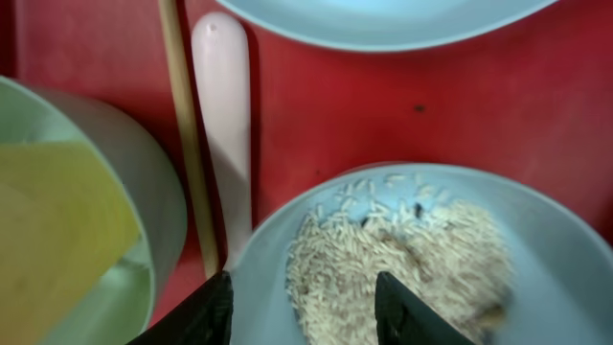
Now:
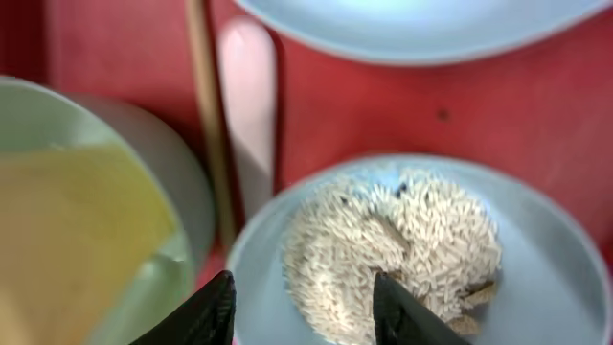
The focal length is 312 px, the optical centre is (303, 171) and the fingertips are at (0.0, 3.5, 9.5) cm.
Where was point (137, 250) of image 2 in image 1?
[101, 257]
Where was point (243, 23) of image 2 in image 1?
[217, 18]
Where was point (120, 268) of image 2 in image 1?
[78, 276]
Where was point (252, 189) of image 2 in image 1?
[230, 195]
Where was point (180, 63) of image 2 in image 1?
[153, 62]
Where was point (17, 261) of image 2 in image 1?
out of view
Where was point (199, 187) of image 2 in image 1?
[173, 192]
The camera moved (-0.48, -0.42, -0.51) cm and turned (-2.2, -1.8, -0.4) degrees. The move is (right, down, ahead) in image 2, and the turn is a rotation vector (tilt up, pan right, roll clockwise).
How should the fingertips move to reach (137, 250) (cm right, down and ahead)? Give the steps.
Same point in image 1: (101, 257)
Lens distortion: small
Corrected for the turn = (101, 257) rotated by (2.2, 1.8, 0.4) degrees = (116, 241)
Shift in x = 116 - 137 = -21 px
Pixels from centre = 116 - 303 = -187 px
Depth = (focal length × move right - pixels from centre × move ahead) / shift = (312 × (-0.48) - (-187) × (-0.51)) / (-21) = (-149.76 - 95.37) / (-21) = -245.13 / (-21) = 11.7 cm
Right of the camera = (x - centre x) × depth / focal length = (137 - 303) × 11.7 / 312 = -6.2 cm
Down from the camera = (y - centre y) × depth / focal length = (250 - 171) × 11.7 / 312 = 3.0 cm
Offset = (right, down, depth) - fingertips = (-6.2, 3.0, 11.7) - (0.0, 3.5, 9.5) = (-6.2, -0.5, 2.2) cm
Between the fingers? no
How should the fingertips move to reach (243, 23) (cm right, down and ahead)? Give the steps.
Same point in image 1: (217, 18)
Lens distortion: small
Corrected for the turn = (217, 18) rotated by (2.2, 1.8, 0.4) degrees = (227, 4)
Shift in y = 4 - 23 = -19 px
Pixels from centre = 4 - 171 = -167 px
Depth = (focal length × move down - pixels from centre × move ahead) / shift = (312 × (-0.42) - (-167) × (-0.51)) / (-19) = (-131.04 - 85.17) / (-19) = -216.21 / (-19) = 11.4 cm
Right of the camera = (x - centre x) × depth / focal length = (243 - 303) × 11.4 / 312 = -2.2 cm
Down from the camera = (y - centre y) × depth / focal length = (23 - 171) × 11.4 / 312 = -5.4 cm
Offset = (right, down, depth) - fingertips = (-2.2, -5.4, 11.4) - (0.0, 3.5, 9.5) = (-2.2, -8.9, 1.9) cm
Between the fingers? no
